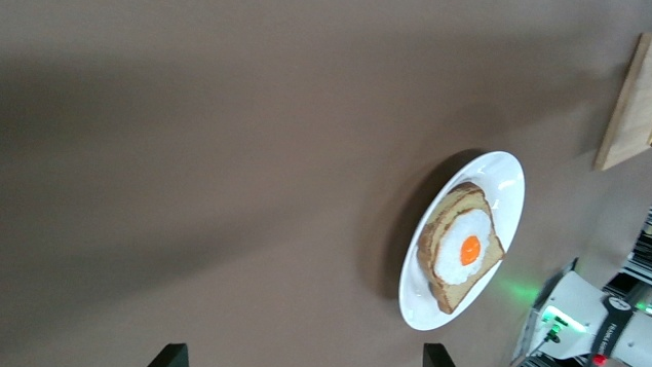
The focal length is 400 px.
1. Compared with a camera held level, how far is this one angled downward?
roughly 45°
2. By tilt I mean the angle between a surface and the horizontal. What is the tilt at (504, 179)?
roughly 27°
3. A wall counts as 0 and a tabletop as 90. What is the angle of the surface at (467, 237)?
roughly 66°
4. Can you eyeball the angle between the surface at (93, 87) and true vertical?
roughly 90°
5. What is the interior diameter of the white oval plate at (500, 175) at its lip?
roughly 0.206 m
